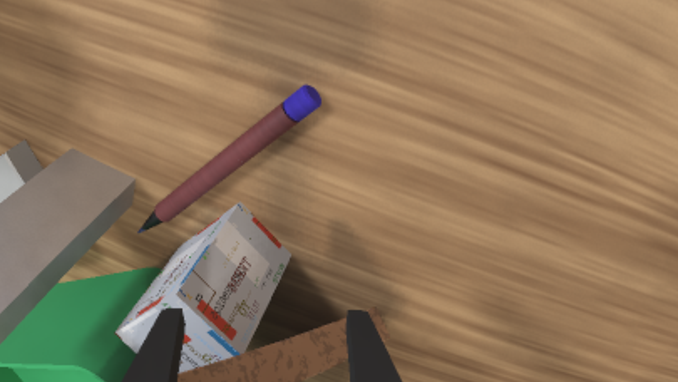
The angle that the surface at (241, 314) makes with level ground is 90 degrees.
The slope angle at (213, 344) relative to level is 1 degree.
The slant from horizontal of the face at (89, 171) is 90 degrees.
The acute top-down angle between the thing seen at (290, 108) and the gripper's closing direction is 44 degrees.
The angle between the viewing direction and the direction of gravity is 33 degrees.
